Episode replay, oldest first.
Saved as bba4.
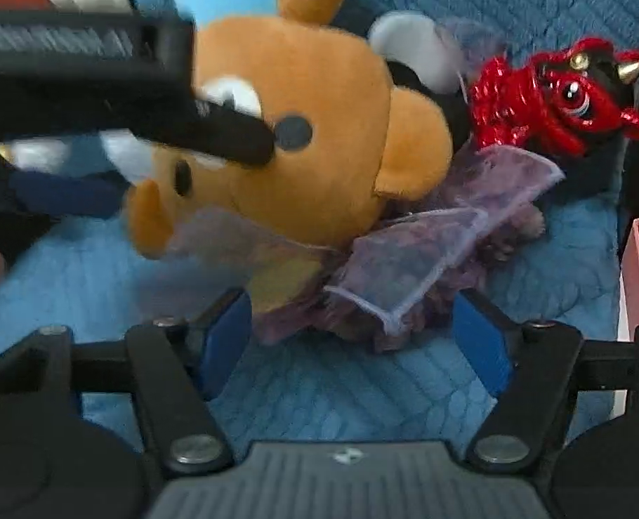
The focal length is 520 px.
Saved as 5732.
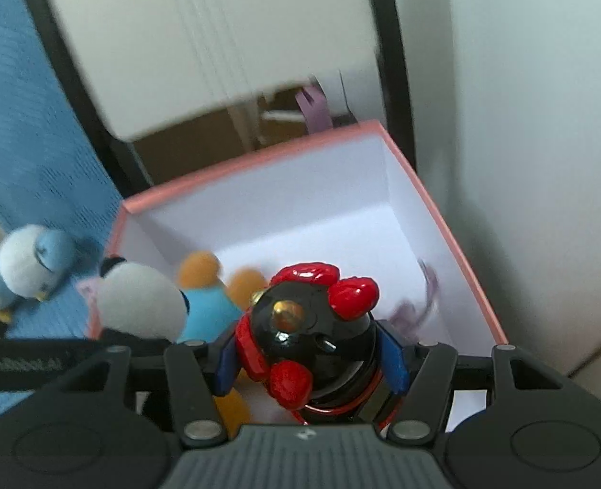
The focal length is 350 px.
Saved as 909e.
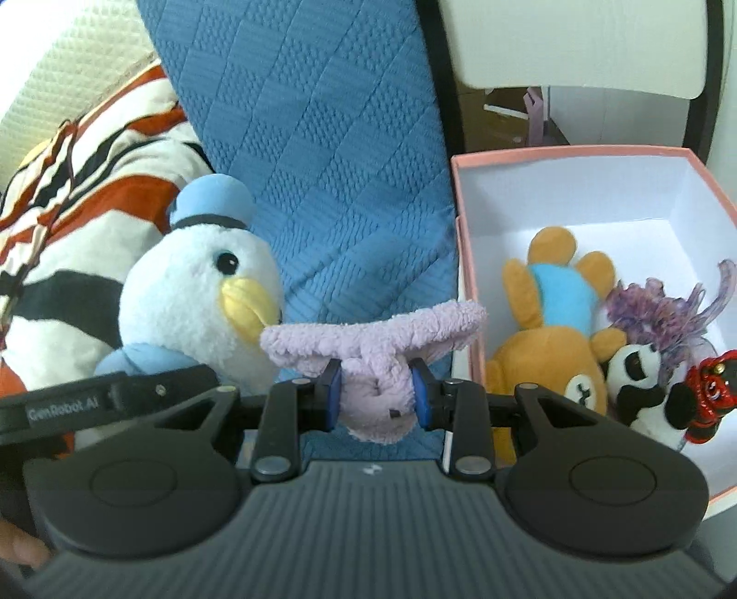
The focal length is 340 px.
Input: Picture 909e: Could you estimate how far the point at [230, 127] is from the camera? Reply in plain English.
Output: Roughly 40.0 cm.
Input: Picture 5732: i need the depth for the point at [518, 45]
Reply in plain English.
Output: 23.4 cm, roughly.
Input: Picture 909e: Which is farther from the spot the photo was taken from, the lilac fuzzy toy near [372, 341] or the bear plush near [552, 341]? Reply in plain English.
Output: I'd go with the bear plush.
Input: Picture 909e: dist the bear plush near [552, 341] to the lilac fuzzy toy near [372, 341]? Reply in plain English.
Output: Estimated: 15.7 cm.
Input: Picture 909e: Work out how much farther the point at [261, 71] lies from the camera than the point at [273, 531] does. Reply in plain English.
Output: 29.4 cm more distance.
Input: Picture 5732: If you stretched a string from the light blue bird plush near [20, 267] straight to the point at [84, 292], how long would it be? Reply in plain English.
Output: It comes to 13.2 cm.
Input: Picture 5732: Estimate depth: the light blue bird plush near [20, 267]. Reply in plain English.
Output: 42.8 cm or so.
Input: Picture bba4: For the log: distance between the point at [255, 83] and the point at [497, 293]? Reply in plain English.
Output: Around 15.6 cm, point to point.
